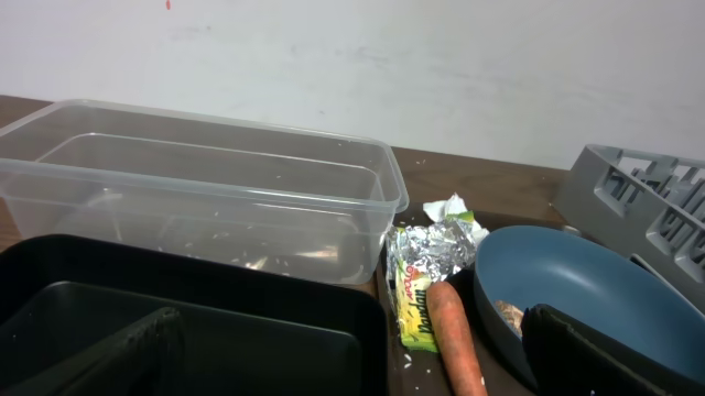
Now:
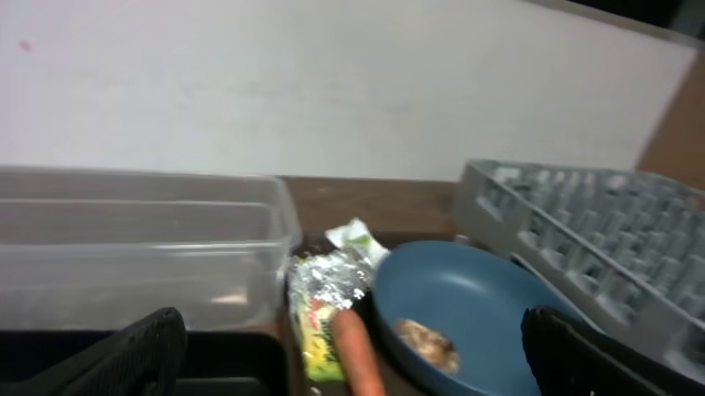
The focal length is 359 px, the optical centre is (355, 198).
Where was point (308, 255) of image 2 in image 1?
[407, 225]
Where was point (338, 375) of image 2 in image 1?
[431, 347]
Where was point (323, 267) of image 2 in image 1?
[421, 239]
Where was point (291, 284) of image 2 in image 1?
[389, 250]
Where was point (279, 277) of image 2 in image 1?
[381, 241]
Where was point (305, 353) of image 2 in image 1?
[400, 320]
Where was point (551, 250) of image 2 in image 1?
[688, 257]
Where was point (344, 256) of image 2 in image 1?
[444, 231]
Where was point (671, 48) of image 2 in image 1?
out of view
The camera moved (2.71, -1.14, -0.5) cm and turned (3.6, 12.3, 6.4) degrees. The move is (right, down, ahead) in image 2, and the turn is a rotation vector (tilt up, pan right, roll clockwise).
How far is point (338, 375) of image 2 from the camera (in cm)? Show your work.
Match in image 1: (431, 347)
Lens distortion: small
With the camera's turn undone = (431, 347) rotated by (-3.6, -12.3, -6.4) degrees = (371, 365)
Disparity in x = 371 - 338 = 33 px
Pixels from centre = 371 - 355 = 16 px
Depth = (focal length * move right - pixels from centre * move ahead) / disparity = (359 * 2.71 - 16 * (-0.5)) / 33 = (972.89 - (-8)) / 33 = 980.89 / 33 = 29.7 cm
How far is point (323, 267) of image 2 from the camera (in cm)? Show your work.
Match in image 1: (421, 239)
Lens distortion: small
With the camera's turn undone = (421, 239) rotated by (-3.6, -12.3, -6.4) degrees = (349, 258)
Disparity in x = 349 - 323 = 26 px
Pixels from centre = 349 - 355 = -6 px
Depth = (focal length * move right - pixels from centre * move ahead) / disparity = (359 * 2.71 - (-6) * (-0.5)) / 26 = (972.89 - 3) / 26 = 969.89 / 26 = 37.3 cm
